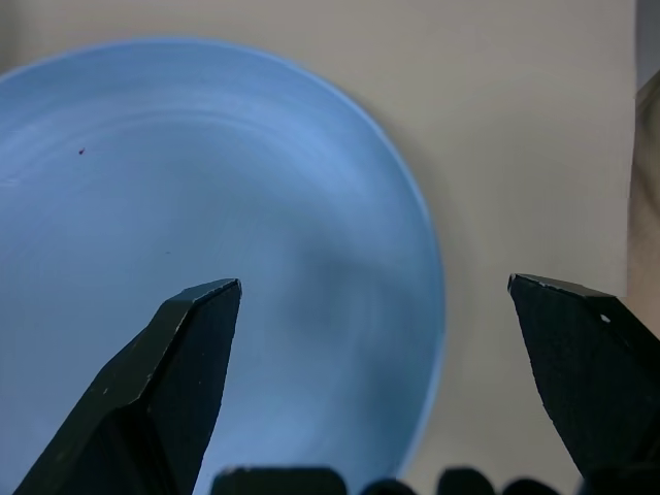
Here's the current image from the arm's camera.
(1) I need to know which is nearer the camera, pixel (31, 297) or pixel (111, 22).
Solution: pixel (31, 297)
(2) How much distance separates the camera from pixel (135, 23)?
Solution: 18.0 centimeters
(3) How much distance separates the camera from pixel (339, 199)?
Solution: 15.2 centimeters
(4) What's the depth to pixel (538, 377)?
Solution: 9.0 centimeters
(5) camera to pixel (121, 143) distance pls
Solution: 15.9 centimeters
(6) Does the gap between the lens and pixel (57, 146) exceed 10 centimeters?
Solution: yes
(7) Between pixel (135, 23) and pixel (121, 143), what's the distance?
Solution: 6.4 centimeters
